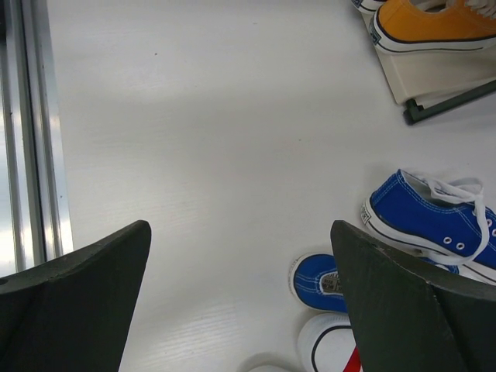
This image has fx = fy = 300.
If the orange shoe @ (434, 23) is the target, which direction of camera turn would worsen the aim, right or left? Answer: Left
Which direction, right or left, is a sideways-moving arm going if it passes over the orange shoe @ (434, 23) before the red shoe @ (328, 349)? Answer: Left
